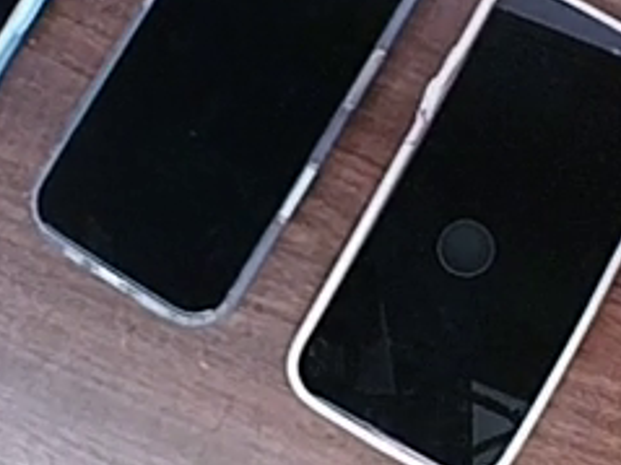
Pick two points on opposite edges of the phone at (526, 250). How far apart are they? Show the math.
Actual size ≈ 7.7 cm
Endpoints: (384, 175), (607, 293)
Size in pixels = sqrt((607 - 384)^2 + (293 - 175)^2) = 252 px
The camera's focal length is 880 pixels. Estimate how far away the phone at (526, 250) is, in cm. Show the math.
Distance = focal length * actual size / size in pixels = 880 * 7.7 / 252 = 26.9 cm
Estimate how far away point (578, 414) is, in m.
0.256
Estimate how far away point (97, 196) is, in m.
0.273
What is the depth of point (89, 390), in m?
0.272
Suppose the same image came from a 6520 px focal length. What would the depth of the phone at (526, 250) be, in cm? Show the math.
Distance = focal length * actual size / size in pixels = 6520 * 7.7 / 252 = 199.2 cm
